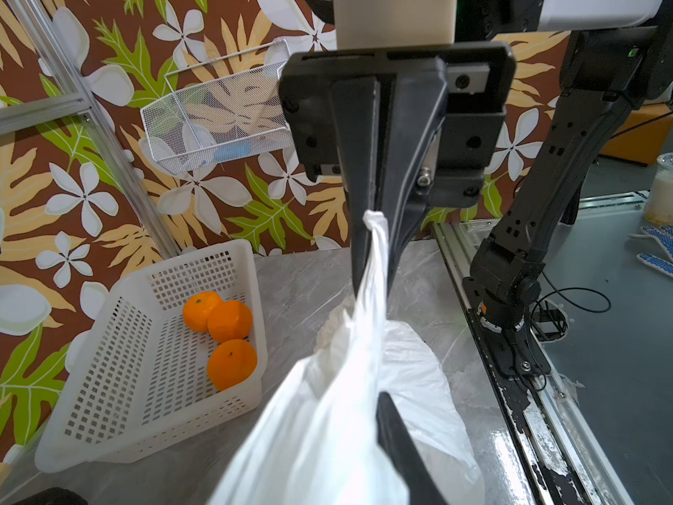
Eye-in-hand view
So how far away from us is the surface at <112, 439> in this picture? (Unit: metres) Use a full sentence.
The z-distance from the camera to the surface at <112, 439> is 0.33 metres.
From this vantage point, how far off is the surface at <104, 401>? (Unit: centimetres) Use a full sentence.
From the viewpoint of this photo, the surface at <104, 401> is 43 centimetres away.
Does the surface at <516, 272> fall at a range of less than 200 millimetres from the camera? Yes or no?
No
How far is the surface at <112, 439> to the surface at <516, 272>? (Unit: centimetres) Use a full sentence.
The straight-line distance between the surface at <112, 439> and the surface at <516, 272> is 53 centimetres.
